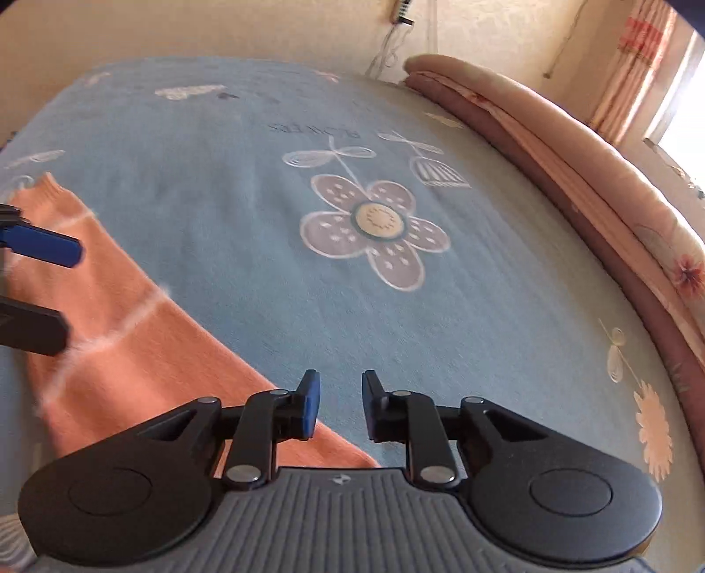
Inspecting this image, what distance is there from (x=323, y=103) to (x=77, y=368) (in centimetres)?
57.0

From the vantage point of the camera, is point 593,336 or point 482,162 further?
point 482,162

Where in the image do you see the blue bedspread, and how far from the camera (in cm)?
[247,185], 31.3 cm

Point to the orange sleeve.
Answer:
(132, 335)

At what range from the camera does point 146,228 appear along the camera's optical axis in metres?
0.24

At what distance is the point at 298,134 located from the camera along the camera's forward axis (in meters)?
0.41

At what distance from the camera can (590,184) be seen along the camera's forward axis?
1.598 feet

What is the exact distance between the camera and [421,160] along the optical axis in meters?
0.47

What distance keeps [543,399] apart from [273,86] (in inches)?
26.58

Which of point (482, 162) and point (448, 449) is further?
point (482, 162)

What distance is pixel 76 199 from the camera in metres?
0.23

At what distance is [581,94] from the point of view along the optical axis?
4.744ft

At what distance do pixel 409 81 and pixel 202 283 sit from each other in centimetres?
104.3

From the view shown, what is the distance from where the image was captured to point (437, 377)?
23.2 centimetres

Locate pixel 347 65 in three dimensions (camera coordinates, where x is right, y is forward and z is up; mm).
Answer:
(31, 1244, 1107)

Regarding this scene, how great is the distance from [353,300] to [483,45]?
74.47 inches

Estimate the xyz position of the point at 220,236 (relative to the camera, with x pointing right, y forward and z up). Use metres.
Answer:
(-0.101, 0.261, 0.056)

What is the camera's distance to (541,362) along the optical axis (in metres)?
0.27
